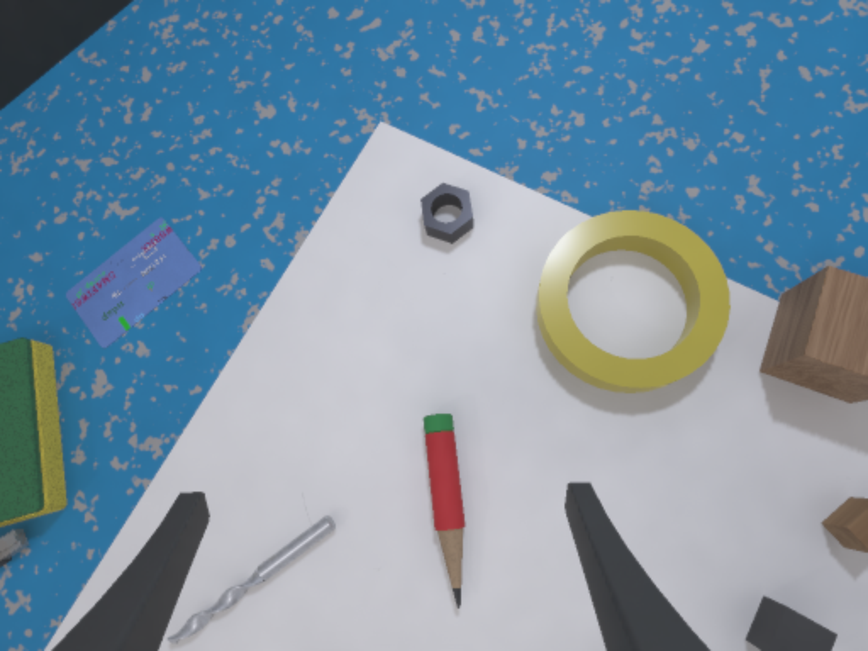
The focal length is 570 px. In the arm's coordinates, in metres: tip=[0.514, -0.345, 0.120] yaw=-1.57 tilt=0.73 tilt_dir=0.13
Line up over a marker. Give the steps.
Marker: at (446, 494)
Spot straight below the gripper: (440, 484)
Offset right in the image ≈ 0.003 m
Offset up in the image ≈ -0.005 m
Image right, in the arm's axes = (cos(yaw), sin(yaw)) = (cos(-1.57), sin(-1.57)) = (0.001, -1.000)
Image up, in the arm's axes = (-sin(yaw), cos(yaw)) = (1.000, 0.001)
Move = offset right · image right + offset up · image up = 0.003 · (0.001, -1.000) + (-0.005) · (1.000, 0.001) = (-0.005, -0.003) m
Goal = tip + move = (0.514, -0.345) + (-0.005, -0.003) = (0.509, -0.348) m
Distance to move = √((-0.005)² + (-0.003)²) = 0.006 m
Lined up already (within 0.02 m)? 0.006 < 0.02, so yes
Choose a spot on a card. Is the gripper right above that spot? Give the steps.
Card: at (133, 282)
Spot straight below the gripper: (440, 484)
Offset right in the image ≈ -0.213 m
Offset up in the image ≈ 0.141 m
Image right, in the arm's axes = (cos(yaw), sin(yaw)) = (cos(-1.57), sin(-1.57)) = (0.001, -1.000)
Image up, in the arm's axes = (-sin(yaw), cos(yaw)) = (1.000, 0.001)
Move = offset right · image right + offset up · image up = -0.213 · (0.001, -1.000) + 0.141 · (1.000, 0.001) = (0.141, 0.213) m
Goal = tip + move = (0.514, -0.345) + (0.141, 0.213) = (0.655, -0.132) m
Distance to move = √(0.141² + 0.213²) = 0.255 m
Lined up (within 0.02 m)? 0.255 ≥ 0.02, so no
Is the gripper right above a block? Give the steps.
Block: at (823, 336)
Spot straight below the gripper: (440, 484)
Offset right in the image ≈ 0.202 m
Offset up in the image ≈ 0.069 m
Image right, in the arm's axes = (cos(yaw), sin(yaw)) = (cos(-1.57), sin(-1.57)) = (0.001, -1.000)
Image up, in the arm's axes = (-sin(yaw), cos(yaw)) = (1.000, 0.001)
Move = offset right · image right + offset up · image up = 0.202 · (0.001, -1.000) + 0.069 · (1.000, 0.001) = (0.069, -0.202) m
Goal = tip + move = (0.514, -0.345) + (0.069, -0.202) = (0.583, -0.547) m
Distance to move = √(0.069² + (-0.202)²) = 0.213 m
Lined up (within 0.02 m)? 0.213 ≥ 0.02, so no
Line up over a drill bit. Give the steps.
Drill bit: at (258, 577)
Spot straight below the gripper: (440, 484)
Offset right in the image ≈ -0.110 m
Offset up in the image ≈ -0.050 m
Image right, in the arm's axes = (cos(yaw), sin(yaw)) = (cos(-1.57), sin(-1.57)) = (0.001, -1.000)
Image up, in the arm's axes = (-sin(yaw), cos(yaw)) = (1.000, 0.001)
Move = offset right · image right + offset up · image up = -0.110 · (0.001, -1.000) + (-0.050) · (1.000, 0.001) = (-0.050, 0.110) m
Goal = tip + move = (0.514, -0.345) + (-0.050, 0.110) = (0.464, -0.235) m
Distance to move = √((-0.050)² + 0.110²) = 0.121 m
Lined up already (within 0.02 m)? 0.121 ≥ 0.02, so no
